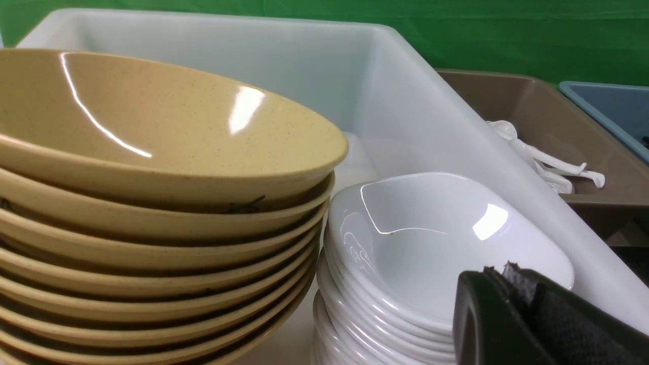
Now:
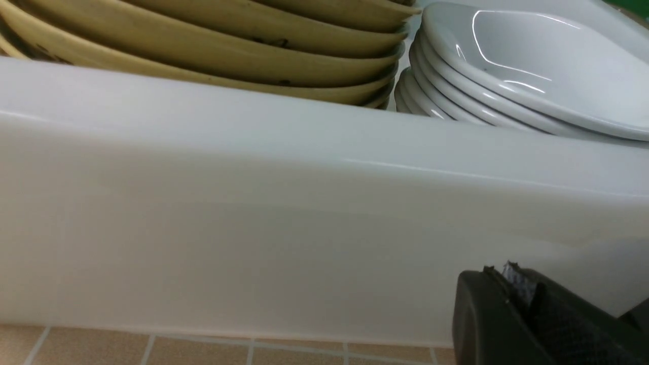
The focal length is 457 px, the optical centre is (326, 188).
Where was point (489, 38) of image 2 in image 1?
[398, 205]
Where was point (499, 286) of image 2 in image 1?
on the gripper
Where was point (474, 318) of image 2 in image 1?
on the gripper
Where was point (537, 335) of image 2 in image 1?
on the gripper
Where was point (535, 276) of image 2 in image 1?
on the gripper
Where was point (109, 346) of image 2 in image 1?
out of view
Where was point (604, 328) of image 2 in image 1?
on the gripper
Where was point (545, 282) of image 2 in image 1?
on the gripper
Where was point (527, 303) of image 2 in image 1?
on the gripper
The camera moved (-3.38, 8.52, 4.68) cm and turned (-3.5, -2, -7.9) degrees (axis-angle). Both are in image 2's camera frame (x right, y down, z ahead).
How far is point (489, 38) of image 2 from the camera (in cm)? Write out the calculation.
Match in image 1: (398, 205)
Lens distortion: small
With the camera's turn undone = (398, 205) rotated by (3.5, 2, 7.9) degrees = (413, 188)
Disparity in y = 188 - 38 = 150 px
Pixels from centre = 188 - 188 = 0 px
Depth = (focal length * move down - pixels from centre * move ahead) / disparity = (457 * 8.52 - 0 * 4.68) / 150 = (3893.64 - 0) / 150 = 3893.64 / 150 = 26.0 cm
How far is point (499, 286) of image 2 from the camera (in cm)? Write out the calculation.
Match in image 1: it moves with the camera, so can't triangulate
Estimated depth ≈ 10.2 cm
